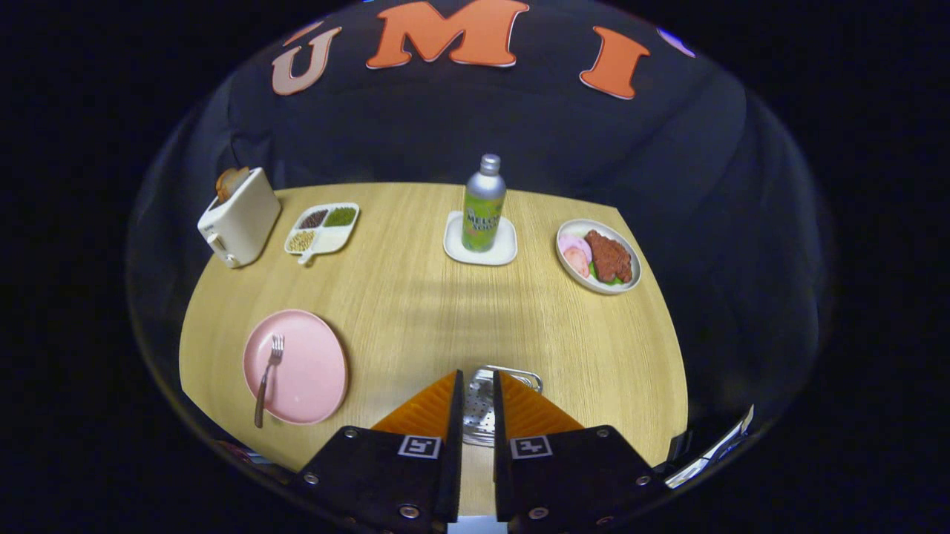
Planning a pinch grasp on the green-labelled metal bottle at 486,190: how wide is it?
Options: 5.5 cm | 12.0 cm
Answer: 5.5 cm
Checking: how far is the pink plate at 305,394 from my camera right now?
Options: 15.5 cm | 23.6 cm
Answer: 23.6 cm
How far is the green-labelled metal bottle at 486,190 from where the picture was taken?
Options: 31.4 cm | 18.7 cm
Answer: 31.4 cm
